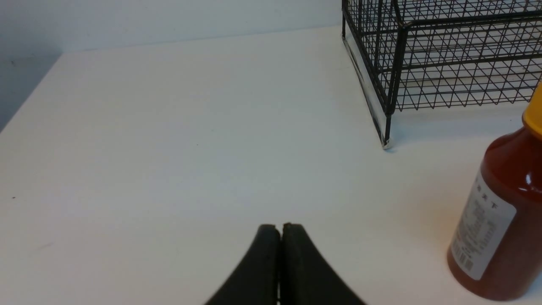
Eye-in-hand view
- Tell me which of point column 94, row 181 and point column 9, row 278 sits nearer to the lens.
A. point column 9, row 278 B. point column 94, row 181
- A. point column 9, row 278
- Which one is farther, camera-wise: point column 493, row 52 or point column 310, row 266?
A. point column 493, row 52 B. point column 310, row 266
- A. point column 493, row 52
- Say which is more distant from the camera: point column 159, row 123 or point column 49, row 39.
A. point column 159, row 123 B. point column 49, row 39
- B. point column 49, row 39
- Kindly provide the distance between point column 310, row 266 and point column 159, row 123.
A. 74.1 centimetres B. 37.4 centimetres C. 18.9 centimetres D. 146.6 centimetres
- B. 37.4 centimetres
